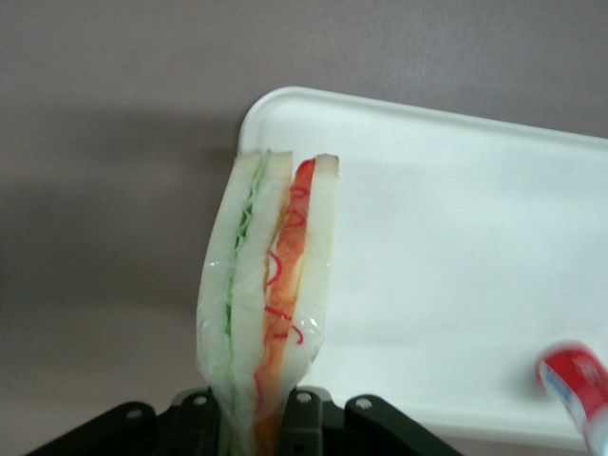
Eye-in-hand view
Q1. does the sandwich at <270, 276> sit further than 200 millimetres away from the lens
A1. No.

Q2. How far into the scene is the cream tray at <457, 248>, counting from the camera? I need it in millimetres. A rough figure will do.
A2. 279

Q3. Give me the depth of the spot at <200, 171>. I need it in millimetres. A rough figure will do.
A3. 258

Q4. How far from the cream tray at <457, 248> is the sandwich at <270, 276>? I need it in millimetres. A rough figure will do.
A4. 197

